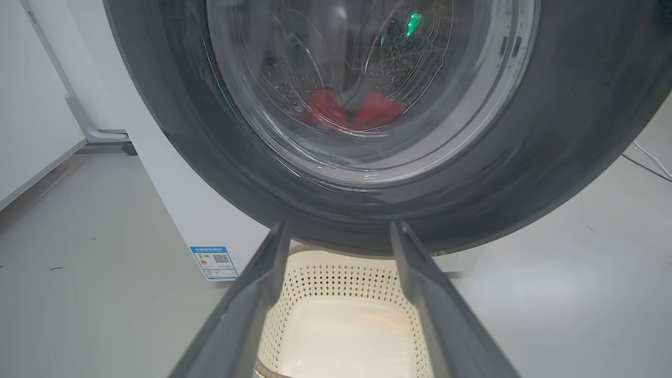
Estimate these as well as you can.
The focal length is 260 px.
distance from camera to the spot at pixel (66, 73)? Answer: 0.806 metres from the camera.
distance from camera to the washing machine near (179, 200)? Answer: 0.399 metres from the camera.
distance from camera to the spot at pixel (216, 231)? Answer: 0.437 metres from the camera.
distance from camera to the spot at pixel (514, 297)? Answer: 0.595 metres from the camera.
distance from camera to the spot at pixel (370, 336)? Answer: 0.462 metres from the camera.
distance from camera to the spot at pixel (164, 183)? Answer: 0.379 metres from the camera.
